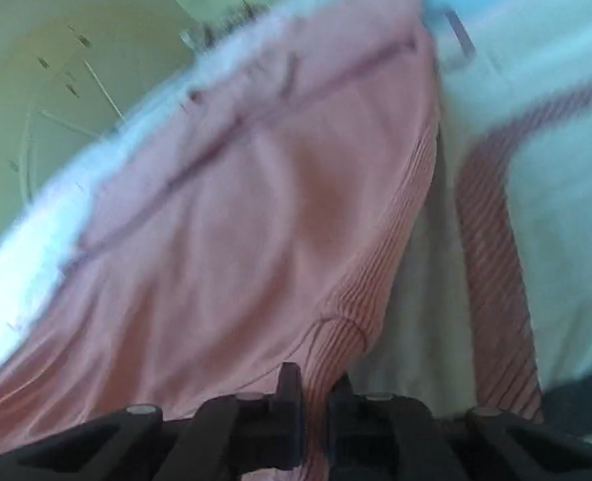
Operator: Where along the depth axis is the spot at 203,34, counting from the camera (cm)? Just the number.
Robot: 194.9
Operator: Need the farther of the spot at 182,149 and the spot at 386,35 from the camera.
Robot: spot at 182,149
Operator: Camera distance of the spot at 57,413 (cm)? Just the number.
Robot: 33.7
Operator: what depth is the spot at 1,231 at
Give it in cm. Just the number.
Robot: 124.8
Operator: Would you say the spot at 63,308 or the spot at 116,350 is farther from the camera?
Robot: spot at 63,308
